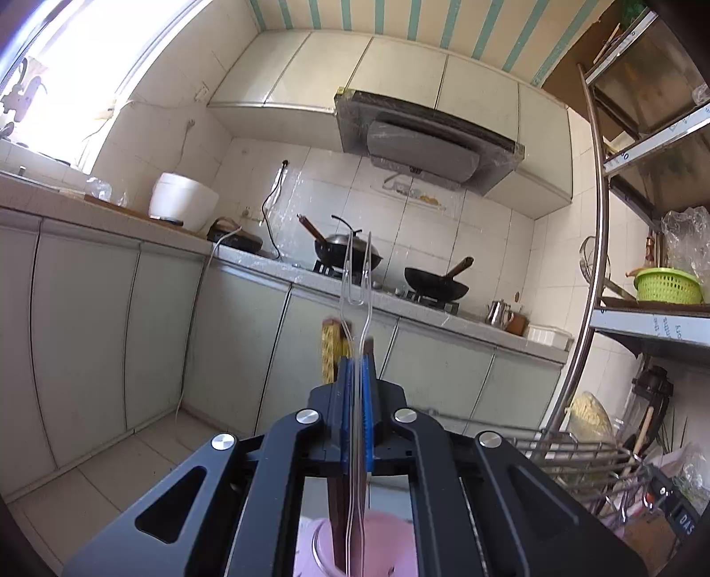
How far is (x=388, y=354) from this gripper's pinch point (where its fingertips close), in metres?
0.840

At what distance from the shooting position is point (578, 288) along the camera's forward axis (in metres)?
0.935

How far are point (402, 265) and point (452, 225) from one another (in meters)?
0.393

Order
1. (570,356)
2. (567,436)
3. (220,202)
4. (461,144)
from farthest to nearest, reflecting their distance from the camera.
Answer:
(220,202)
(461,144)
(570,356)
(567,436)

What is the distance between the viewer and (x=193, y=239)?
0.842 metres

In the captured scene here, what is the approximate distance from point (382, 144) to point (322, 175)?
416 millimetres

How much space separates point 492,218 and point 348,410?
5.617ft

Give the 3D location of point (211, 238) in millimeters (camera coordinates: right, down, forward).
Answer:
(-669, -254, 1125)

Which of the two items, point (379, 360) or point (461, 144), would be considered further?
point (461, 144)

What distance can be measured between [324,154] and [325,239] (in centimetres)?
72.9

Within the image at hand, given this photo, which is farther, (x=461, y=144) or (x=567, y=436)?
(x=461, y=144)

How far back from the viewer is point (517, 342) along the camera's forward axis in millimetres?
909

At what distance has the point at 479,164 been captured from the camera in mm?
1228

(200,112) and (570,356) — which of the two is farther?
(200,112)

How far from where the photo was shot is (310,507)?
0.742m

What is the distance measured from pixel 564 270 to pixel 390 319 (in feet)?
3.134

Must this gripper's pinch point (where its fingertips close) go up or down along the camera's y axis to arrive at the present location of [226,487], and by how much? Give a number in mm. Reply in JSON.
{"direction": "down", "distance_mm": 17}

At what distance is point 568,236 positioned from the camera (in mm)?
1084

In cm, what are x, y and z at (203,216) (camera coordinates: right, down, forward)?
(-69.3, -34.6, 107.3)

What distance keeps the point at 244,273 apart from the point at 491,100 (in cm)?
151.2

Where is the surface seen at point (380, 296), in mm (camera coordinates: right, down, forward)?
(84, 13, 934)

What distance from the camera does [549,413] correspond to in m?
0.876

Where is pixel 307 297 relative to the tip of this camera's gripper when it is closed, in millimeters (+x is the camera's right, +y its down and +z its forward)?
(-170, -18, 826)

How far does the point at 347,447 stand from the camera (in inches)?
2.78

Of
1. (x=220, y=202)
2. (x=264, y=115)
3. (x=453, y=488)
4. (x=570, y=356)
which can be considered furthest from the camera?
(x=220, y=202)

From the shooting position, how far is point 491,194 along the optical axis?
142.1 centimetres

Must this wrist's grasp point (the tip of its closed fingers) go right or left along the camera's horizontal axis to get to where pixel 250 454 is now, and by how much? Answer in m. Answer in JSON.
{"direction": "left", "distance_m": 0.032}
